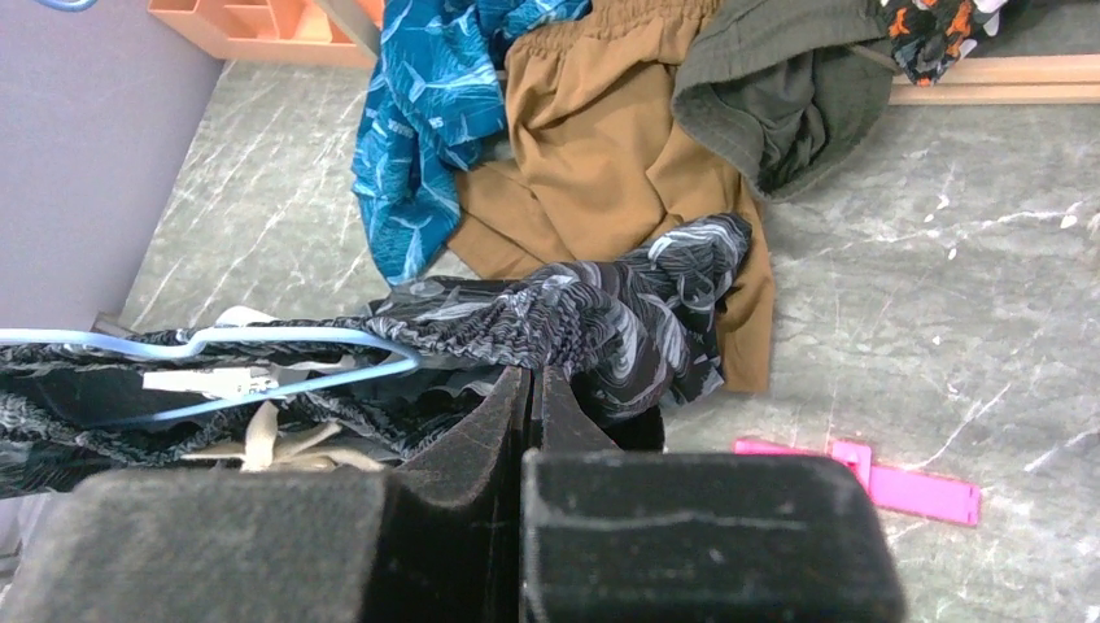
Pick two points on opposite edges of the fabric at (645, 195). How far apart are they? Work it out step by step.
Physical size ≈ 26.6 cm
Opposite edges: (459, 195), (749, 195)
Size in the image = 749 - 459 = 290 px
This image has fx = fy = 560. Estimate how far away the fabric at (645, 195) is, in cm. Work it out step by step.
Distance = focal length * physical size / size in the image = 560 * 26.6 / 290 = 51.4 cm
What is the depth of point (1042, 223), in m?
0.40
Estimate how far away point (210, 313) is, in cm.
64.1
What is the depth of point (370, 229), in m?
0.58
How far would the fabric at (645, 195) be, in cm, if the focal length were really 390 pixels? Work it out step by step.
Distance = focal length * physical size / size in the image = 390 * 26.6 / 290 = 35.8 cm
